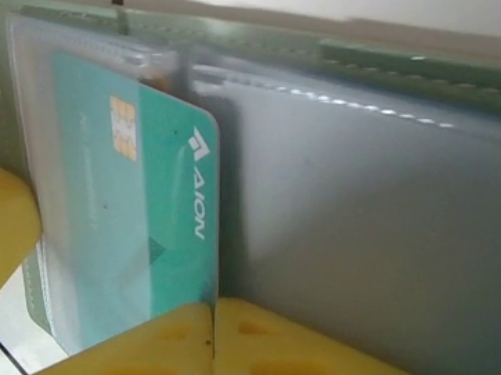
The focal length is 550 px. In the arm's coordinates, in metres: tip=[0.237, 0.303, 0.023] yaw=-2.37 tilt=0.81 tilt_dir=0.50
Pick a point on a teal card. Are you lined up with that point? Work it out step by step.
Teal card: pixel (134, 187)
Going straight down, the gripper lands at: (247, 310)
Gap right in the picture: about -0.023 m
Gap up in the picture: about 0.019 m
Picture right, in the arm's axes = (cos(yaw), sin(yaw)) = (cos(-2.37), sin(-2.37)) = (-0.717, -0.697)
Picture up, in the arm's axes = (-sin(yaw), cos(yaw)) = (0.697, -0.717)
Move = gap right * picture right + gap up * picture up = -0.023 * (-0.717, -0.697) + 0.019 * (0.697, -0.717) = (0.030, 0.002) m
Target = tip + move = (0.237, 0.303) + (0.030, 0.002) = (0.267, 0.305) m
Length of the move = sqrt(0.030^2 + 0.002^2) = 0.030 m
Lined up (within 0.02 m)? 0.030 >= 0.02, so no
